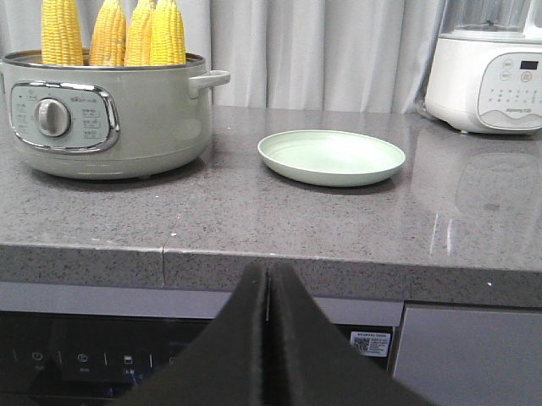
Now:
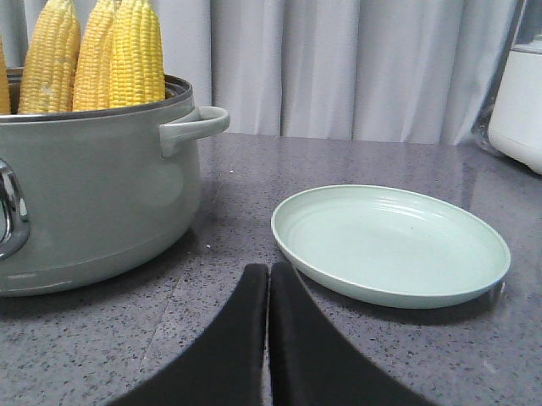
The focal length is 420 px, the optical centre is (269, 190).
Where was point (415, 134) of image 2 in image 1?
[371, 105]
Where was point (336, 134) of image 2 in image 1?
[310, 106]
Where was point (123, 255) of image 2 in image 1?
[168, 156]
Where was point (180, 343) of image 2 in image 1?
[206, 200]
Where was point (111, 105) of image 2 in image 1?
hidden
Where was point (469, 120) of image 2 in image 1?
[412, 93]
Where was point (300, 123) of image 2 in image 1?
[281, 98]
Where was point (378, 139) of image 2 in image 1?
[344, 110]
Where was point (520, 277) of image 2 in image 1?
[415, 177]
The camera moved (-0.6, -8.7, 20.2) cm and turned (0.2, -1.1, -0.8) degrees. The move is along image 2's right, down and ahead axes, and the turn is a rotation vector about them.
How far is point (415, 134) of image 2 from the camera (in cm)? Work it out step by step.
Same point in image 1: (371, 105)
Lens distortion: small
Corrected for the turn = (371, 105) rotated by (-0.2, 1.1, 0.8) degrees = (381, 108)
Disparity in x = 381 - 415 = -34 px
Pixels from centre = 381 - 269 = 112 px
Depth = (focal length * move right - pixels from centre * move ahead) / disparity = (420 * (-0.6) - 112 * 20.2) / (-34) = (-252 - 2262.4) / (-34) = -2514.4 / (-34) = 74.0 cm
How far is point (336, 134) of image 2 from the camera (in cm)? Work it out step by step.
Same point in image 1: (310, 106)
Lens distortion: small
Corrected for the turn = (310, 106) rotated by (-0.2, 1.1, 0.8) degrees = (319, 108)
Disparity in y = 108 - 134 = -26 px
Pixels from centre = 108 - 190 = -82 px
Depth = (focal length * move down - pixels from centre * move ahead) / disparity = (420 * (-8.7) - (-82) * 20.2) / (-26) = (-3654 - (-1656.4)) / (-26) = -1997.6 / (-26) = 76.8 cm
